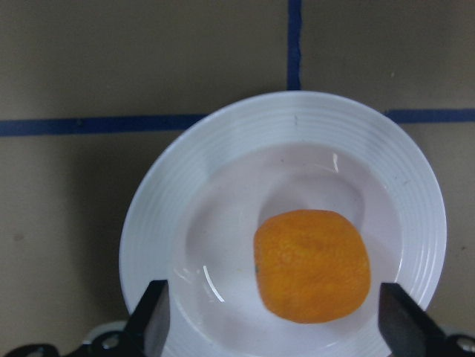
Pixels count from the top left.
**Teleop here, how wide is the orange so I can set the jaws?**
About 6.7 cm

